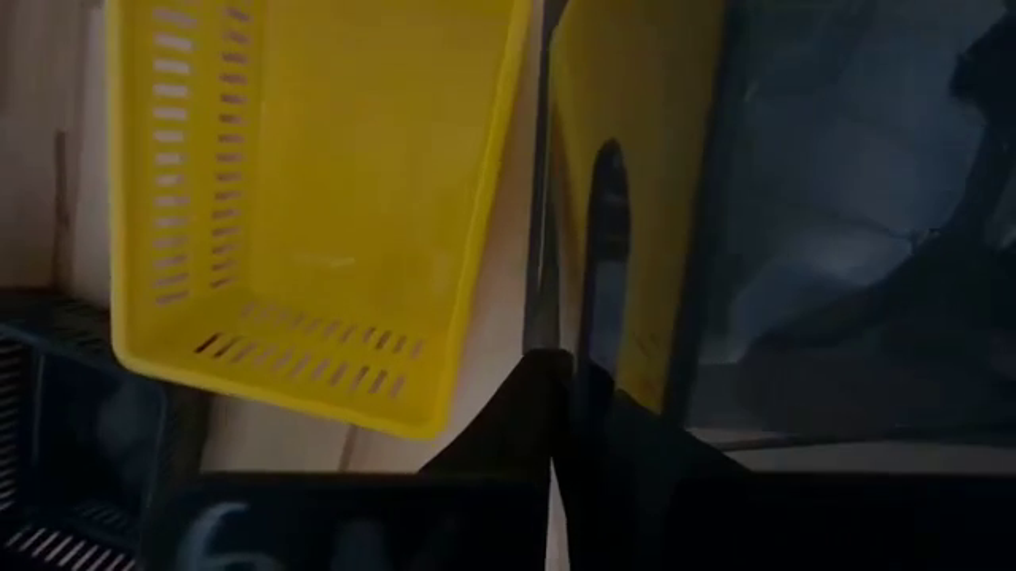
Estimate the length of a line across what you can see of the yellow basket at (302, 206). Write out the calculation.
Actual span ≈ 11.8 cm
Opposite edges: (111, 218), (488, 218)
Apparent span = 488 - 111 = 377 px
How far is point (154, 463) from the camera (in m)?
0.213
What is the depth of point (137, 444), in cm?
24.4
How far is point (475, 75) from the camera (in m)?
0.190
